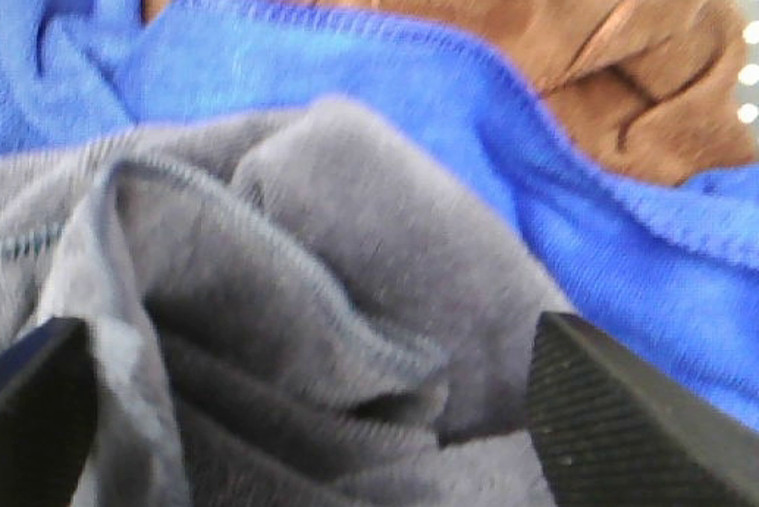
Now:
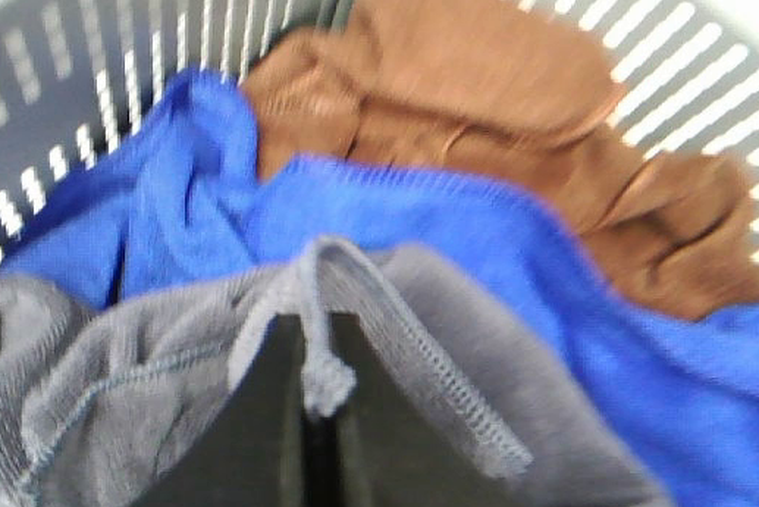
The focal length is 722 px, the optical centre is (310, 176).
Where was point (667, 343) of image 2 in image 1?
[643, 211]
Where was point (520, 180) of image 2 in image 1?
[471, 25]
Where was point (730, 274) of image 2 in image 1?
[713, 132]
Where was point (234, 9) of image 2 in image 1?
out of view
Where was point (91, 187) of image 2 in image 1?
out of view
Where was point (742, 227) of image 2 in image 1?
[731, 75]
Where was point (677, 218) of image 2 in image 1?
[655, 68]
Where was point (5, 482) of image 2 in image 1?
out of view
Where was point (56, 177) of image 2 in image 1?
out of view
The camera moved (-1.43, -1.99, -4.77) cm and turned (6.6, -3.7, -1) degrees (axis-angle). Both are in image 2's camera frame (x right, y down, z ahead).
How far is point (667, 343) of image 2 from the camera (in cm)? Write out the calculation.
Same point in image 1: (643, 211)
Lens distortion: small
With the camera's turn undone = (643, 211) rotated by (-6.6, 3.7, 1) degrees = (705, 304)
Shift in y = 304 - 343 = -39 px
Pixels from centre = 304 - 176 = 128 px
Depth = (focal length * move down - pixels from centre * move ahead) / shift = (722 * (-1.99) - 128 * (-4.77)) / (-39) = (-1436.78 - (-610.56)) / (-39) = -826.22 / (-39) = 21.2 cm
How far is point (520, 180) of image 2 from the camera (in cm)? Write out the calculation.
Same point in image 1: (471, 25)
Lens distortion: small
With the camera's turn undone = (471, 25) rotated by (-6.6, 3.7, 1) degrees = (519, 112)
Shift in y = 112 - 180 = -68 px
Pixels from centre = 112 - 176 = -64 px
Depth = (focal length * move down - pixels from centre * move ahead) / shift = (722 * (-1.99) - (-64) * (-4.77)) / (-68) = (-1436.78 - 305.28) / (-68) = -1742.06 / (-68) = 25.6 cm
